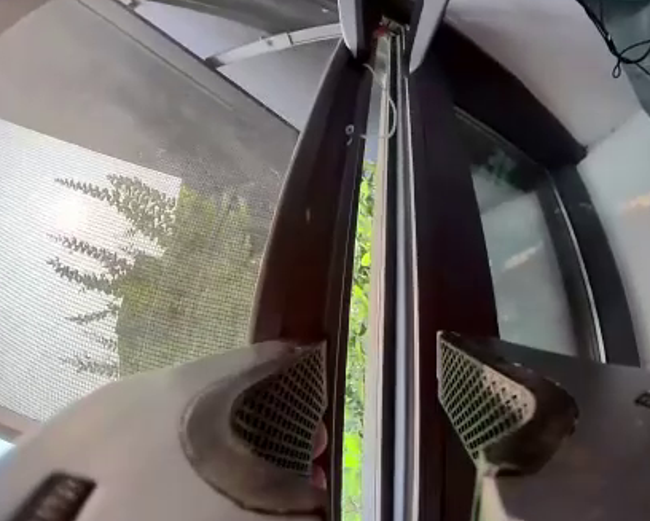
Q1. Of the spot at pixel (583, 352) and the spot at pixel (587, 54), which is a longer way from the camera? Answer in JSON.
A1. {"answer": "spot at pixel (583, 352)"}

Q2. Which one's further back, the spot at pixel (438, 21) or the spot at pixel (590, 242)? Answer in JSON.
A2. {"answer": "spot at pixel (590, 242)"}

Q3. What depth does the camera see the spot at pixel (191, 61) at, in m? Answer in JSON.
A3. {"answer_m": 0.394}

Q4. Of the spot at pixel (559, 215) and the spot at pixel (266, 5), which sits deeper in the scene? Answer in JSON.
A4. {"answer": "spot at pixel (559, 215)"}

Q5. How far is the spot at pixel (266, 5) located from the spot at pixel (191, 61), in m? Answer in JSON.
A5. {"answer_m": 0.199}

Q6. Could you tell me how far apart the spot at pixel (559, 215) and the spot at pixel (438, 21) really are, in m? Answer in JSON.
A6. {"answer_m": 0.702}

